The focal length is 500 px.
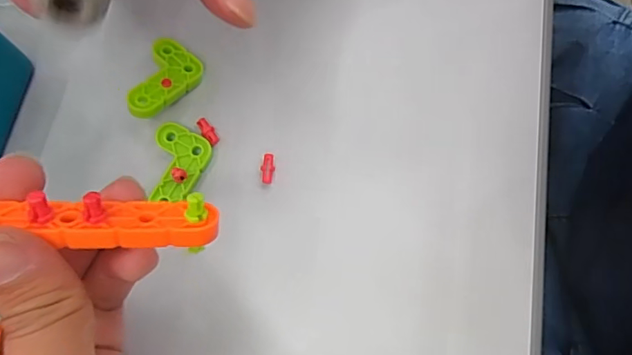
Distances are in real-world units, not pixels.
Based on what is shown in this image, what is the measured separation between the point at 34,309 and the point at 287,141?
0.122m

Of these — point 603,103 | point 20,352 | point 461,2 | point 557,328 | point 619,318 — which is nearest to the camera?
point 20,352

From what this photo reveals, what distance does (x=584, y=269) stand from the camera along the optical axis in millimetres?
315

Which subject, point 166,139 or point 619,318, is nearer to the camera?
point 166,139

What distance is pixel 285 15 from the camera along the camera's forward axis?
0.232 meters

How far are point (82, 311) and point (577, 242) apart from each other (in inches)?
12.04

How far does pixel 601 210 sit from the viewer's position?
0.310 metres

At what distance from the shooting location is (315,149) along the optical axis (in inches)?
8.50

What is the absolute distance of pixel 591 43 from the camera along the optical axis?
1.264 ft

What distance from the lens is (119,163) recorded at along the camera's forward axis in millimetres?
211

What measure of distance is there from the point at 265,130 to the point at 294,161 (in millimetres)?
19

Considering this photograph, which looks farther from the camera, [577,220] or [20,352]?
[577,220]

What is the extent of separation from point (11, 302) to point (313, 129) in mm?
134

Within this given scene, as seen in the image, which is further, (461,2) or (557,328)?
(557,328)

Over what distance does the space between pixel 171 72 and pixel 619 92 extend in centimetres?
32.9

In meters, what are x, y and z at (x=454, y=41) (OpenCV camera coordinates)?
(0.065, -0.064, 0.232)

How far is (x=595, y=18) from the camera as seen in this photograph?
39.5 centimetres

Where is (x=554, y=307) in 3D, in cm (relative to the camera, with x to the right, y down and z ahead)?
(15.8, 8.7, 33.0)

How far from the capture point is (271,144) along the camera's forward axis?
215 mm

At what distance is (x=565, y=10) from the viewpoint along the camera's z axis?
0.403m

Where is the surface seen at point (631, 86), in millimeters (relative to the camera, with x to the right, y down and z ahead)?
(235, -68, 370)

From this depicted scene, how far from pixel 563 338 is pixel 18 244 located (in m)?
0.321

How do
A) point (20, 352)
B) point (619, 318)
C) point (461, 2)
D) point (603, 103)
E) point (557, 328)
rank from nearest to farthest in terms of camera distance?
point (20, 352), point (461, 2), point (619, 318), point (557, 328), point (603, 103)
